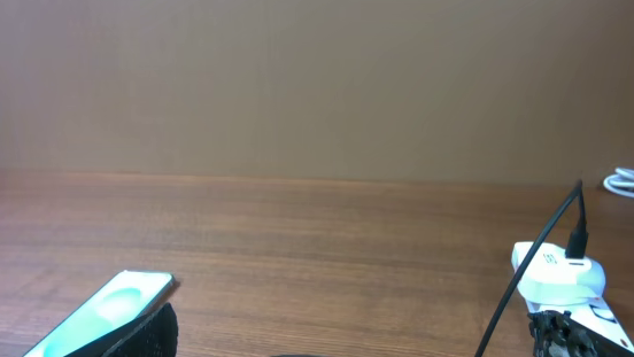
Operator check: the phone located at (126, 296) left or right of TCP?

Left.

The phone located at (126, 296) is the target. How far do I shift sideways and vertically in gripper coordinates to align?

23.4 cm left, 18.2 cm down.

